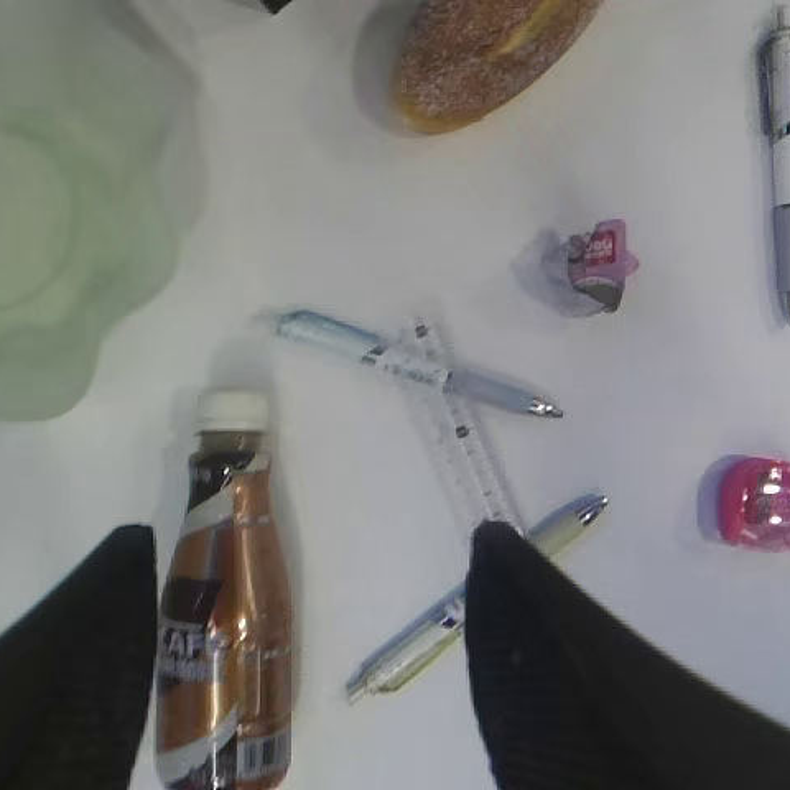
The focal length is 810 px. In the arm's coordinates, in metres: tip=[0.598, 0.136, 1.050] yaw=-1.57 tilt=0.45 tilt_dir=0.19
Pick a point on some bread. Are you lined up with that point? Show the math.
Bread: at (473, 53)
Spot straight below the gripper: (353, 475)
Gap right in the image ~ 0.049 m
Gap up in the image ~ 0.180 m
Image right, in the arm's axes = (cos(yaw), sin(yaw)) = (cos(-1.57), sin(-1.57)) = (0.001, -1.000)
Image up, in the arm's axes = (-sin(yaw), cos(yaw)) = (1.000, 0.001)
Move = gap right * image right + gap up * image up = 0.049 * (0.001, -1.000) + 0.180 * (1.000, 0.001) = (0.180, -0.049) m
New position = tip + move = (0.598, 0.136) + (0.180, -0.049) = (0.778, 0.087) m
Length of the move = sqrt(0.180**2 + (-0.049)**2) = 0.187 m
Lined up (within 0.02 m)? 0.187 >= 0.02, so no
